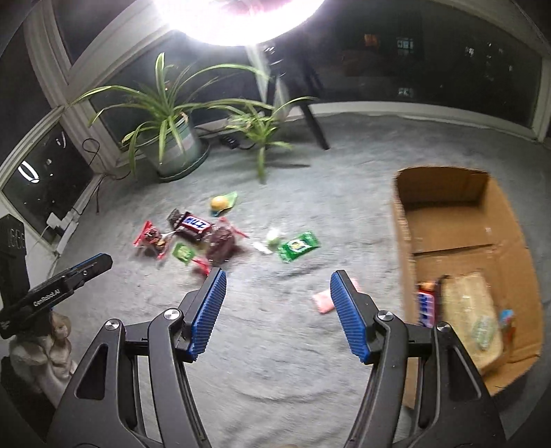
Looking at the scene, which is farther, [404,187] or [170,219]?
[170,219]

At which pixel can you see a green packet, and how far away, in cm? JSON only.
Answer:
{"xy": [298, 246], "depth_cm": 26.7}

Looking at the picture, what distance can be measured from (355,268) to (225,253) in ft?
0.529

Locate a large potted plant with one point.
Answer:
(178,152)

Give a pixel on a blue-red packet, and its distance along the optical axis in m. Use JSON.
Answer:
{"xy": [426, 308], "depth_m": 0.141}

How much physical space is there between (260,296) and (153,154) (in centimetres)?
36.6

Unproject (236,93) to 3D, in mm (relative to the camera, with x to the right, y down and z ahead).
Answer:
(-100, -327, 461)

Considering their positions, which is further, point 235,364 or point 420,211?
point 420,211

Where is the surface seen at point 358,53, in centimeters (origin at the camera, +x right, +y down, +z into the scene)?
(18.2, -37.3, 33.4)

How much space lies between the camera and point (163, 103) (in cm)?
34.4

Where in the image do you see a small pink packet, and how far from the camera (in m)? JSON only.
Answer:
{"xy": [322, 301], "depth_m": 0.218}

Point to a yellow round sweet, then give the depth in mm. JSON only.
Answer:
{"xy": [218, 203], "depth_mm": 333}

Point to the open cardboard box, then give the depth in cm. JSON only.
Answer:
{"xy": [449, 225], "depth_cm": 21.6}

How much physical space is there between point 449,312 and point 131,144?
0.500 meters

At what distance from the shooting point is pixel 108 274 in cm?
32.5

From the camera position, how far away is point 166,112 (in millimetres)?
355

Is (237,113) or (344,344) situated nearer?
(344,344)

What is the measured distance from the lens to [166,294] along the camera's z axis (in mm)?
269

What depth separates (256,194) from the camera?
34.5 centimetres

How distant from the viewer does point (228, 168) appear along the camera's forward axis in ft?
1.348

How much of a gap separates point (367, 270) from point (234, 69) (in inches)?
19.09

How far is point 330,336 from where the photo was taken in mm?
193

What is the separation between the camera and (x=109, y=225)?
16.65 inches
